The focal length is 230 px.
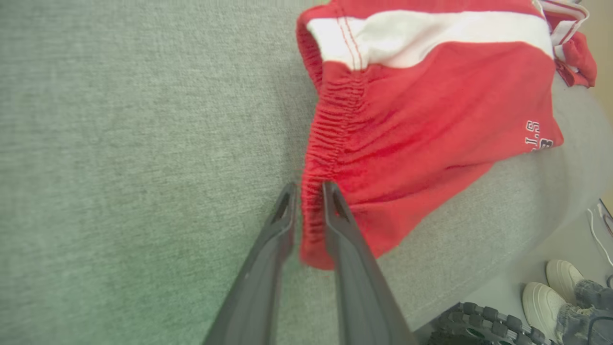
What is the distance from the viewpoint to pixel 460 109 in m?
0.139

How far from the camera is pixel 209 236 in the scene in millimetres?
104

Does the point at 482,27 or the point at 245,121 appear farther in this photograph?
the point at 482,27

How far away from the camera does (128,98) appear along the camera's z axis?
0.105 meters

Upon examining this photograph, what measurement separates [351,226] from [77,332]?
0.110m

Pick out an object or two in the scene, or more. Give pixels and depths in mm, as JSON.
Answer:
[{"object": "ridged black wheel", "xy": [479, 326], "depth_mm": 366}, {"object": "gathered waistband", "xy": [331, 125], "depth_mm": 113}]

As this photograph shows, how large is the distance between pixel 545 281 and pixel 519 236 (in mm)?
778

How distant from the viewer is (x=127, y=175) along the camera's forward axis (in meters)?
0.097

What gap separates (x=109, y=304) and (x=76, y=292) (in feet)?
0.042

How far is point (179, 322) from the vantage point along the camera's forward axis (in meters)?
0.094

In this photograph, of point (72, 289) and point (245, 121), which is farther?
point (245, 121)

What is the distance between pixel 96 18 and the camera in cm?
11.1

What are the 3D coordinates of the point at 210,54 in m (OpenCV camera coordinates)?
(-0.054, -0.071, 0.126)

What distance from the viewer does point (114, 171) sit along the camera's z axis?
0.314ft

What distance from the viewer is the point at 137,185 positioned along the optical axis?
98mm

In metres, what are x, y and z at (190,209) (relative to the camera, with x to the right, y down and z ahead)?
(-0.053, 0.012, 0.103)

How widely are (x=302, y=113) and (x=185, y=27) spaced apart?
3.23 inches

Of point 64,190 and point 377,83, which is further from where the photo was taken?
point 377,83
